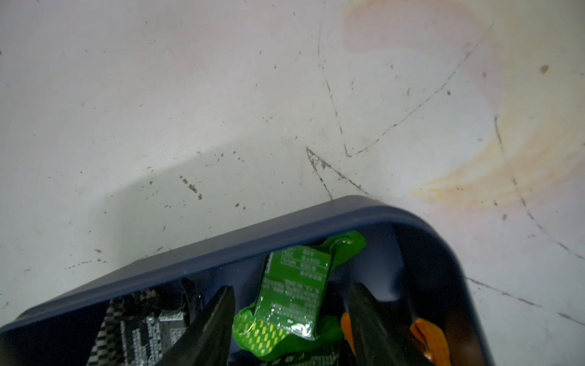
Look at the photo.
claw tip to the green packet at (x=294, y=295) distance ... 0.9cm
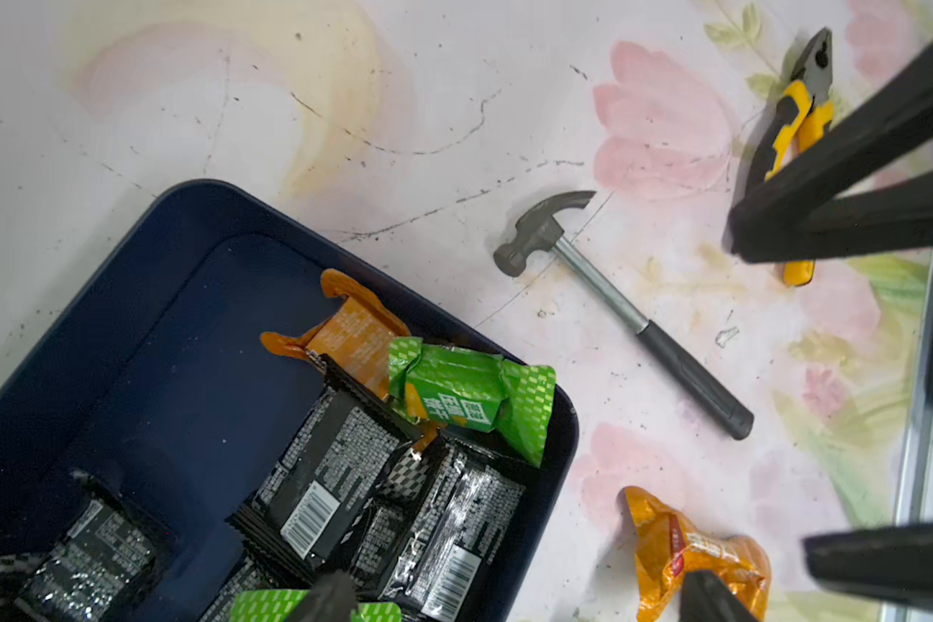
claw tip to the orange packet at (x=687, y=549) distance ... 16.3cm
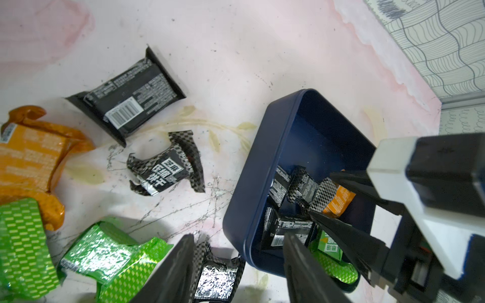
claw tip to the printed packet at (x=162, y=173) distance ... 9.5cm
